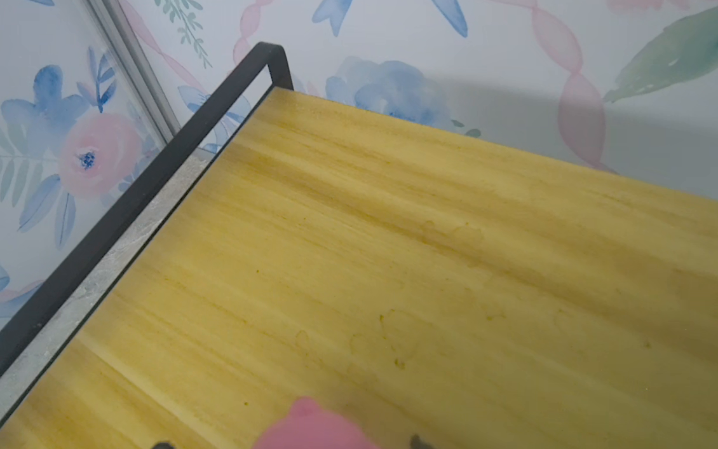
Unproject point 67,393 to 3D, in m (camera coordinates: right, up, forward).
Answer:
(-0.105, -0.057, 0.139)

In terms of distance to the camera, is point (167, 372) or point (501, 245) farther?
point (501, 245)

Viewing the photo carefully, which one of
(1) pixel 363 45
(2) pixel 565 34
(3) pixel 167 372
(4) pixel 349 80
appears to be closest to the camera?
(3) pixel 167 372

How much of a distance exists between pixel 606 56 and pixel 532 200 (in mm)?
261

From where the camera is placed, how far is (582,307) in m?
0.148

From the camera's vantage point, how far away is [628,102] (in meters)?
0.389

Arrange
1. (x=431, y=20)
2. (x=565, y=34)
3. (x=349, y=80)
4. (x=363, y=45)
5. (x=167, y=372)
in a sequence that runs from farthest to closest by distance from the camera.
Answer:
(x=349, y=80) > (x=363, y=45) > (x=431, y=20) > (x=565, y=34) > (x=167, y=372)

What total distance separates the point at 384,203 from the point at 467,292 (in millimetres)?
46

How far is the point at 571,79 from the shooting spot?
392 millimetres

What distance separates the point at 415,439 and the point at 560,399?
57 mm

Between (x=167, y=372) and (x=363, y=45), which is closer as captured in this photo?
(x=167, y=372)

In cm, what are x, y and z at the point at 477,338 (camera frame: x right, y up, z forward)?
(3.6, -3.4, 14.4)

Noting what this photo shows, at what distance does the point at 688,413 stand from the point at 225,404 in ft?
0.430

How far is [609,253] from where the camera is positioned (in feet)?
0.520

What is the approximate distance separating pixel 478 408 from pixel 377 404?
0.029m

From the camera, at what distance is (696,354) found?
0.140 metres

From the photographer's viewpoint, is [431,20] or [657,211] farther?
[431,20]

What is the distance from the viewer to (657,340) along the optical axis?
142mm

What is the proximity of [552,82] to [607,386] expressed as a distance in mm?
323

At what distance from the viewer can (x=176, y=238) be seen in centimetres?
17.3

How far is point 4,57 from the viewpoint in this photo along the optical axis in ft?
1.482

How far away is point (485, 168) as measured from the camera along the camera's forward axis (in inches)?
7.18

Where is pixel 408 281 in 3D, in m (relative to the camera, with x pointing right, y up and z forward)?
(0.016, -0.019, 0.156)
